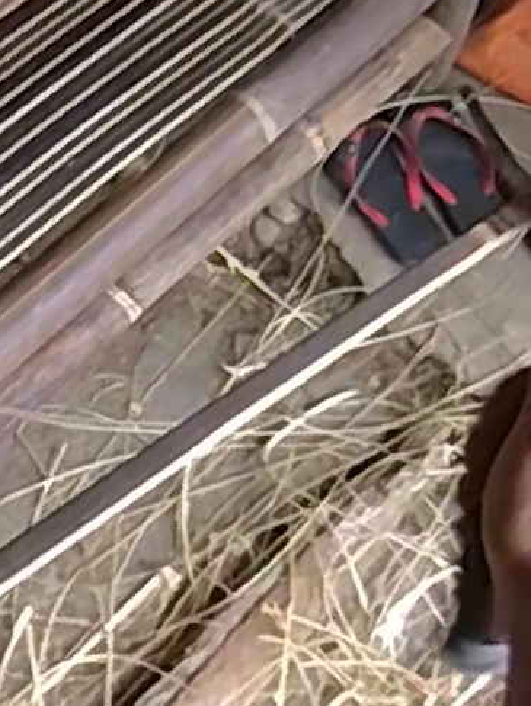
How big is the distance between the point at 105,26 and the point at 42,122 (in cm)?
13.8

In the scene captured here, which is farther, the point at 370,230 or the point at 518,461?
the point at 370,230

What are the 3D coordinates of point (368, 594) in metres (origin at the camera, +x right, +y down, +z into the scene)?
(0.116, 0.273, 1.285)

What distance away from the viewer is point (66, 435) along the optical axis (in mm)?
1361

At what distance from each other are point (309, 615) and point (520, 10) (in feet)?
2.811

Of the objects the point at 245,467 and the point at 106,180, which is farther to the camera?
the point at 245,467

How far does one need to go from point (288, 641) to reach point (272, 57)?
64.5 centimetres

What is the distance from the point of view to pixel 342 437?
1389 millimetres

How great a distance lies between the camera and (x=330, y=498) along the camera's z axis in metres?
1.319

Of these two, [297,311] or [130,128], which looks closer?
[130,128]

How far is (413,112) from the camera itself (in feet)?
4.925

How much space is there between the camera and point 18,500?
1.331 metres

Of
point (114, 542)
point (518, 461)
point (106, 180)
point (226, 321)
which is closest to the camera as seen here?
point (518, 461)

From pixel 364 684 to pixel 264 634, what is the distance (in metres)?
0.134

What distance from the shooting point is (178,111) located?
3.918 ft

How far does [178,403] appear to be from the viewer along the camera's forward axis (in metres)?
1.426

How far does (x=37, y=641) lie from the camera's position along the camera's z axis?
4.163 feet

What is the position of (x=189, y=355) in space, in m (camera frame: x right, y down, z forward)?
(-0.098, 0.003, 1.448)

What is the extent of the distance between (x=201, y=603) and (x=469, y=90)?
2.530 feet

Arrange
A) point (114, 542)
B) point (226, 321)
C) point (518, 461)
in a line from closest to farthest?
1. point (518, 461)
2. point (114, 542)
3. point (226, 321)

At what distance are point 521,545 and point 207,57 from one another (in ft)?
2.948

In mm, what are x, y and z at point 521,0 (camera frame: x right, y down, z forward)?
(347, -480, 1548)

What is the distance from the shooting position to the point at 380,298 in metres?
1.487
